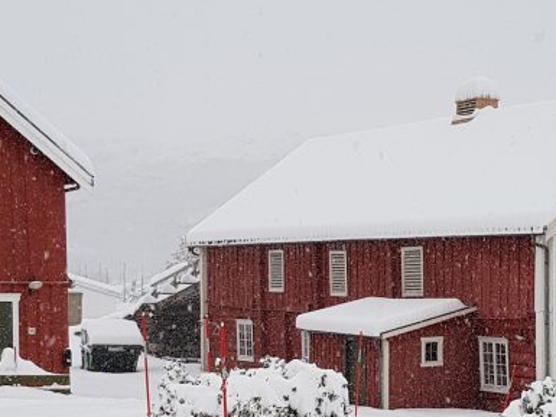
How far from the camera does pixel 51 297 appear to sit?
2464cm

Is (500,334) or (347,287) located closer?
(500,334)

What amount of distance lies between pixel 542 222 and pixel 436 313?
3741 mm

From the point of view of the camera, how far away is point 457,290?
2524 cm

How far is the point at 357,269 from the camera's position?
28.5 m

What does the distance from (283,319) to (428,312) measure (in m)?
7.96

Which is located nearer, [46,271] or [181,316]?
[46,271]

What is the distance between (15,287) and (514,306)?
12354 millimetres

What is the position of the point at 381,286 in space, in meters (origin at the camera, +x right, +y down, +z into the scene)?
(3.00, 2.25, 27.52)

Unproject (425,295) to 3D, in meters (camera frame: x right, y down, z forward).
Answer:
(4.07, 2.40, 26.32)

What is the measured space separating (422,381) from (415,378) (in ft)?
0.76

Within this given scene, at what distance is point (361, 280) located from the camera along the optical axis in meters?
28.3

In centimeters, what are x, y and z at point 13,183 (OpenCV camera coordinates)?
(-647, -58, 2427)

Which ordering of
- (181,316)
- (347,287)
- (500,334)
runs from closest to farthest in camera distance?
1. (500,334)
2. (347,287)
3. (181,316)

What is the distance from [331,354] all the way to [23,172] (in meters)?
9.82

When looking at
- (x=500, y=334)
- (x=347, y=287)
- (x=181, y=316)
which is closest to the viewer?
(x=500, y=334)

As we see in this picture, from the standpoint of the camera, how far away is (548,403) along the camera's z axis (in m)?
19.4

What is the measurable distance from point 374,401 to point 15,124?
37.0ft

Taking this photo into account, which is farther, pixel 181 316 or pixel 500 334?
pixel 181 316

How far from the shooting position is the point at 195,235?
3496 cm

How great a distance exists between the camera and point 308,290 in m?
30.1

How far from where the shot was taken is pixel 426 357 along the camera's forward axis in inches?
973

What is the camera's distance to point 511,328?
78.5ft
